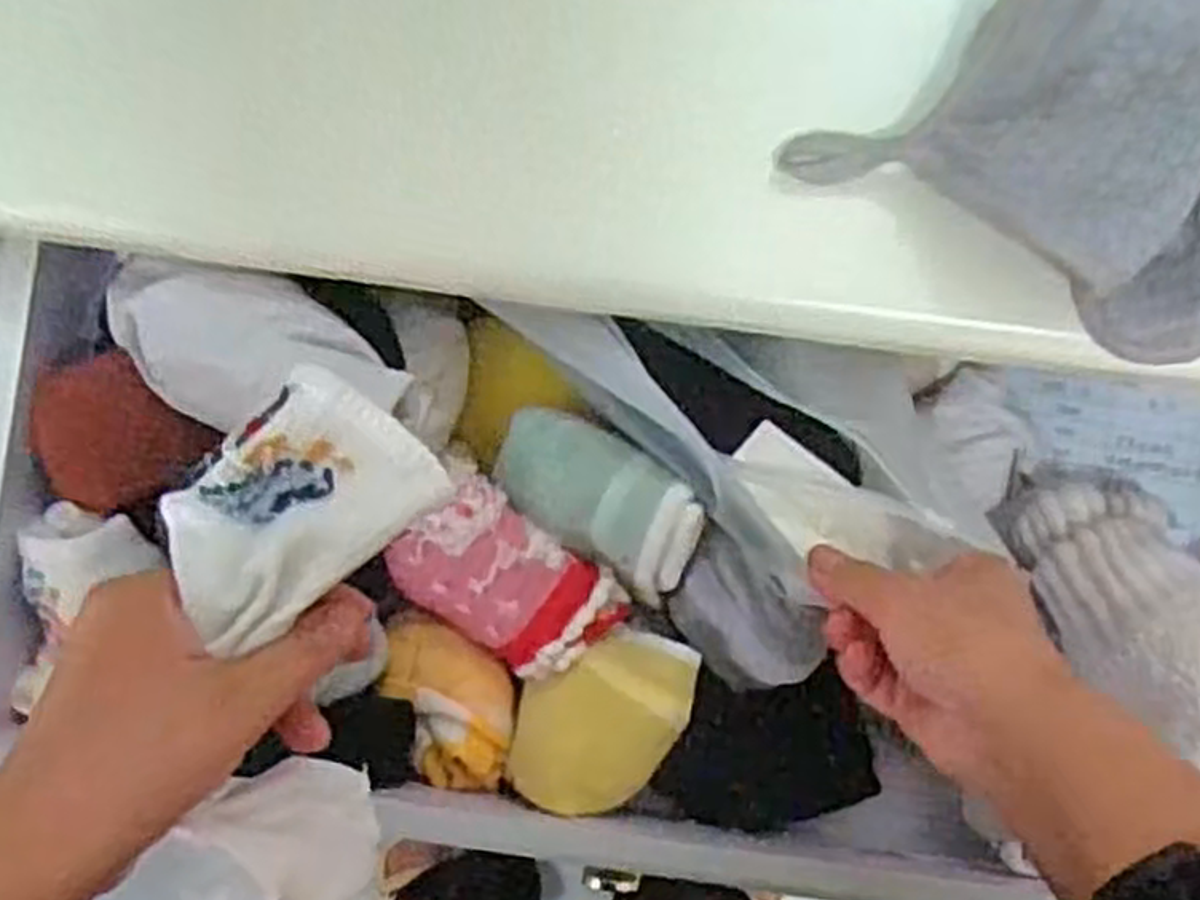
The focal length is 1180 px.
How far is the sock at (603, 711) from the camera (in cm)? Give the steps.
Edges: (514, 723), (690, 721)
Actual size ≈ 7.3 cm
Size in the image = √((690 − 514)² + (723 − 721)²) = 176 px
Depth = focal length × actual size / size in the image = 1180 × 7.3 / 176 = 48.9 cm
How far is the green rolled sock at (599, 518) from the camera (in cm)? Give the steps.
Edges: (508, 427), (691, 560)
Actual size ≈ 9.2 cm
Size in the image = √((691 − 508)² + (560 − 427)²) = 226 px
Depth = focal length × actual size / size in the image = 1180 × 9.2 / 226 = 48.0 cm
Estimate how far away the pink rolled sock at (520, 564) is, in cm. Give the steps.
Edges: (419, 520), (584, 648)
Actual size ≈ 8.7 cm
Size in the image = √((584 − 419)² + (648 − 520)²) = 209 px
Depth = focal length × actual size / size in the image = 1180 × 8.7 / 209 = 49.1 cm
